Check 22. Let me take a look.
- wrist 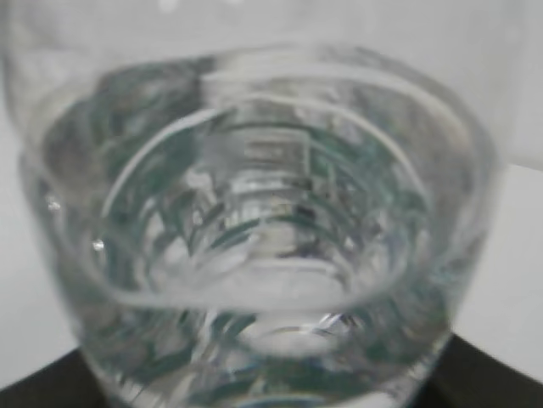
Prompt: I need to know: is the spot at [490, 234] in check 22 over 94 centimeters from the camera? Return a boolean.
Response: false

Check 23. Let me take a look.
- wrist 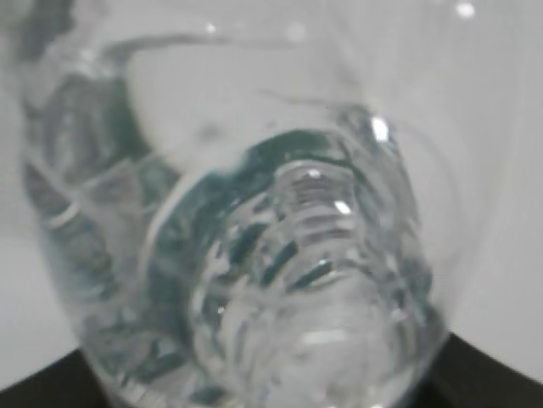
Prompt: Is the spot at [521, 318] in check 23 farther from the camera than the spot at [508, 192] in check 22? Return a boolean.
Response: false

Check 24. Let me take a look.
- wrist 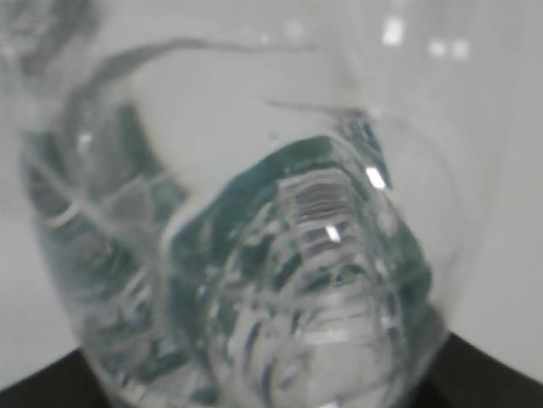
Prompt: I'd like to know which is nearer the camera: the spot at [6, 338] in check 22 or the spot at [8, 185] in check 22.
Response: spot at [6, 338] in check 22

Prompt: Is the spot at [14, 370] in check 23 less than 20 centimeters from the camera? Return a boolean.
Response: false

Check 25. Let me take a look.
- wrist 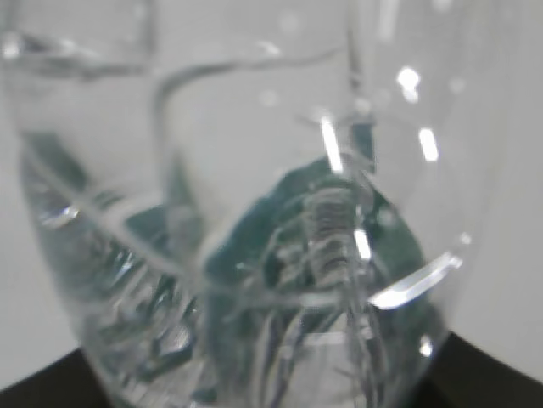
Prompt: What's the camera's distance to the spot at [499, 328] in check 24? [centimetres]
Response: 34.8

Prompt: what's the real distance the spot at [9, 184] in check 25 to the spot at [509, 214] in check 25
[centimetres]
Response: 36.5

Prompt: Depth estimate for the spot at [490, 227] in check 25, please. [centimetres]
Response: 30.3

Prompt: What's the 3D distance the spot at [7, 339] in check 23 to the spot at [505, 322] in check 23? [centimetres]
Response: 41.0

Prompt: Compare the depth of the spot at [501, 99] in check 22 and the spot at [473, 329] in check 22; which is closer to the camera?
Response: spot at [473, 329] in check 22

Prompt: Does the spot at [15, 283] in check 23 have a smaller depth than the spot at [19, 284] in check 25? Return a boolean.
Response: true

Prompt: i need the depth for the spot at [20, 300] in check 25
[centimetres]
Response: 33.2

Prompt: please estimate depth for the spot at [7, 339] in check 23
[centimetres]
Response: 25.1

